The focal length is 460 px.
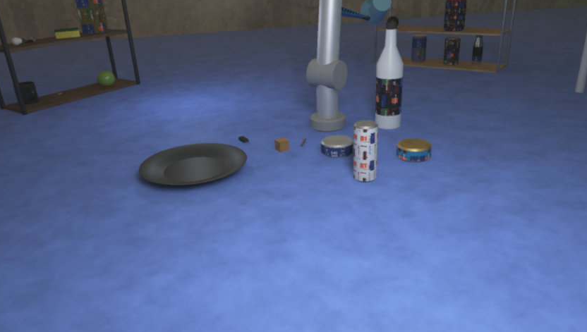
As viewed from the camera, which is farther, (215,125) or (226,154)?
(215,125)

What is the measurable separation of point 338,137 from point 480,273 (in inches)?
22.88

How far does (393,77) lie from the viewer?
1.321m

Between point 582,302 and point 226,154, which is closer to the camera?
point 582,302

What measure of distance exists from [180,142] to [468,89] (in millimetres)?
1083

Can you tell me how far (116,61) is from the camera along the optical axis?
2.657 metres

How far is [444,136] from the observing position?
4.278ft

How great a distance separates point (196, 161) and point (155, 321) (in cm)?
59.5

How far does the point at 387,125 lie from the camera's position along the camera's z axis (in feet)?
4.521

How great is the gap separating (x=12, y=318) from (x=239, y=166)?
57.1cm

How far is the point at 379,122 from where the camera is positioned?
1.389 metres

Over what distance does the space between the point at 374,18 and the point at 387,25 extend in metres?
0.242

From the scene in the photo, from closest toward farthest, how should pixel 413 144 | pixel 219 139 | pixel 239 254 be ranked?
1. pixel 239 254
2. pixel 413 144
3. pixel 219 139

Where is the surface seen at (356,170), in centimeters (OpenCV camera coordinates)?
(14.3, 1.0, 105.1)

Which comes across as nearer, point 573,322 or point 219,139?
point 573,322

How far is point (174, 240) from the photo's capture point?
0.864 metres

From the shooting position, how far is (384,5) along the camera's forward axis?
1.463 metres

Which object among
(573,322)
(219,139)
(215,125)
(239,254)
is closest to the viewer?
(573,322)

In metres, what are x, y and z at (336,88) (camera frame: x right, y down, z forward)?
(0.125, -0.224, 1.339)

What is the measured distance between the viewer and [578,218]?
0.874 m

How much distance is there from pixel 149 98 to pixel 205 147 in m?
0.711

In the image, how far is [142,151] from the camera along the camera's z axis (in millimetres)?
1306

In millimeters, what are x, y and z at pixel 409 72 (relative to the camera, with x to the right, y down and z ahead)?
(515, -417, 2061)
